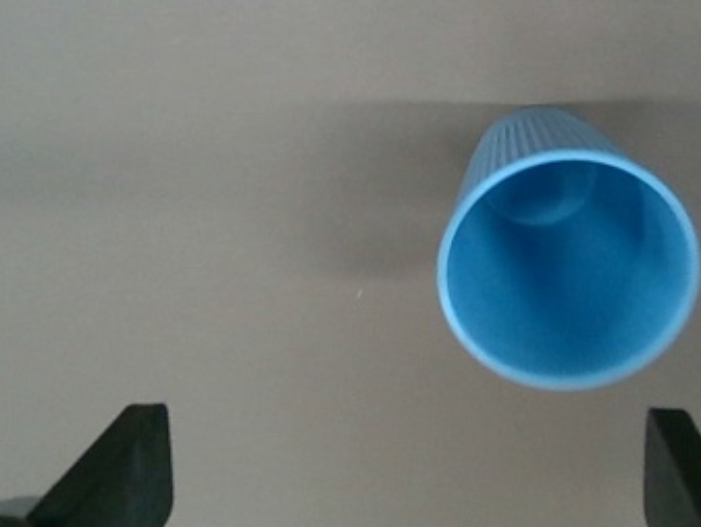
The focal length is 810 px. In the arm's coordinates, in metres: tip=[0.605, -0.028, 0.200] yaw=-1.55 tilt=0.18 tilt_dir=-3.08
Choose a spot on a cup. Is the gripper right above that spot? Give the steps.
Cup: at (568, 257)
Going straight down, the gripper lands at: (430, 172)
Error right in the image ≈ 0.057 m
Error up in the image ≈ -0.029 m
Image right, in the arm's axes = (cos(yaw), sin(yaw)) = (cos(-1.55), sin(-1.55)) = (0.021, -1.000)
Image up, in the arm's axes = (-sin(yaw), cos(yaw)) = (1.000, 0.021)
Move = error right · image right + error up · image up = 0.057 · (0.021, -1.000) + (-0.029) · (1.000, 0.021) = (-0.028, -0.058) m
Target = tip + move = (0.605, -0.028) + (-0.028, -0.058) = (0.577, -0.086) m
Distance to move = √((-0.028)² + (-0.058)²) = 0.064 m
Lined up (within 0.02 m)? 0.064 ≥ 0.02, so no
